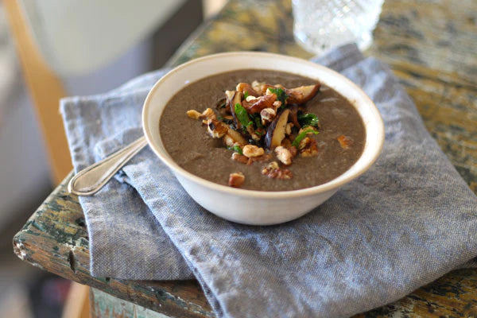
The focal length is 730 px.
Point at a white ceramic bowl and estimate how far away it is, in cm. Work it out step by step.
Position in the image: (242, 197)
Edges: (142, 121), (376, 157)
Apparent span = √((376 - 142)² + (157 - 121)²) = 237 px
Physical span ≈ 14.8 cm
Depth = focal length × physical span / apparent span = 730 × 14.8 / 237 = 45.6 cm
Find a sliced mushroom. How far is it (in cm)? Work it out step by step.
Position in the image: (277, 130)
Edges: (269, 148), (286, 109)
Apparent span = √((286 - 269)² + (148 - 109)²) = 43 px
Physical span ≈ 2.7 cm
Depth = focal length × physical span / apparent span = 730 × 2.7 / 43 = 45.8 cm
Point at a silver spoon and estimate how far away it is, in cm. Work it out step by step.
Position in the image: (103, 169)
Edges: (70, 192), (145, 140)
Apparent span = √((145 - 70)² + (192 - 140)²) = 91 px
Physical span ≈ 6.2 cm
Depth = focal length × physical span / apparent span = 730 × 6.2 / 91 = 49.7 cm
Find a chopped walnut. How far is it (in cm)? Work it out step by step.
Position in the image: (276, 172)
Edges: (262, 168), (292, 176)
Apparent span = √((292 - 262)² + (176 - 168)²) = 31 px
Physical span ≈ 1.9 cm
Depth = focal length × physical span / apparent span = 730 × 1.9 / 31 = 44.7 cm
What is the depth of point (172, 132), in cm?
47.5
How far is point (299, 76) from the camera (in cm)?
53.7
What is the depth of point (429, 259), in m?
0.445
